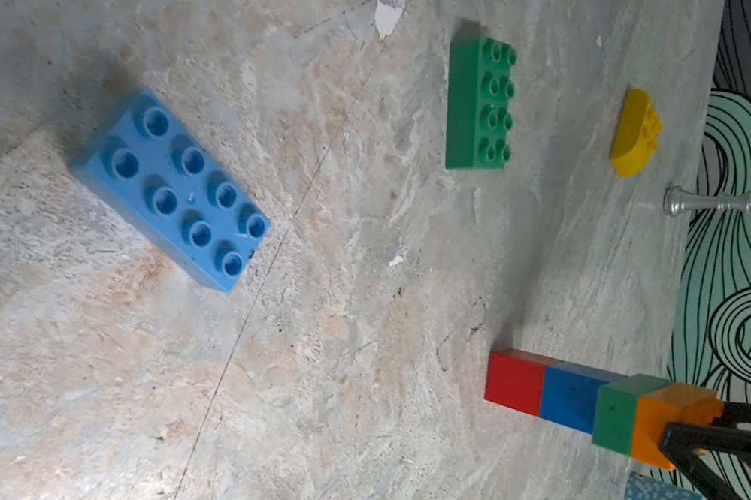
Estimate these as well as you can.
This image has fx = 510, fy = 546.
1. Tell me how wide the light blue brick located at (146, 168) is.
Roughly 3.3 centimetres
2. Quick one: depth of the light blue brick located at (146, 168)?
Roughly 16.1 centimetres
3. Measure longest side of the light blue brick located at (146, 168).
Roughly 6.5 centimetres
